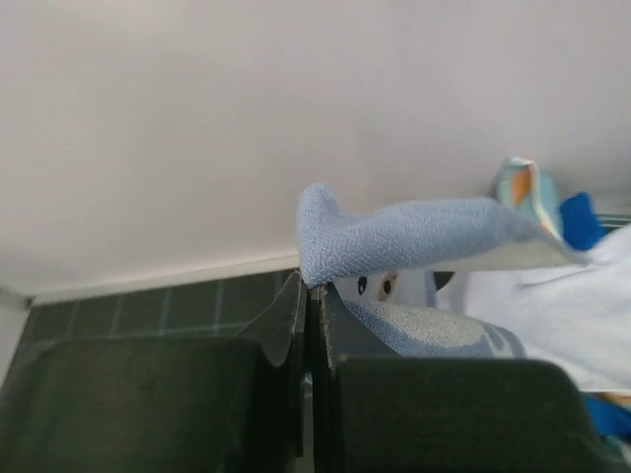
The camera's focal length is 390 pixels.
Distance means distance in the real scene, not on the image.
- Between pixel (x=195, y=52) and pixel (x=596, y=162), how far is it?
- 17.6 inches.
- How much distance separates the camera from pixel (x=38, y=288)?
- 29.6 inches.
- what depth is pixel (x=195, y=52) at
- 12.6 inches.
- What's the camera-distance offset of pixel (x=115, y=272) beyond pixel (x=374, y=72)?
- 13.9 inches.
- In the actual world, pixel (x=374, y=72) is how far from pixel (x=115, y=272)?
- 22.9 inches.
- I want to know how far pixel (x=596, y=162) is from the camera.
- 17.3 inches.
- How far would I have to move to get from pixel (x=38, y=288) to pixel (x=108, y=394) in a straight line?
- 35.4 inches.
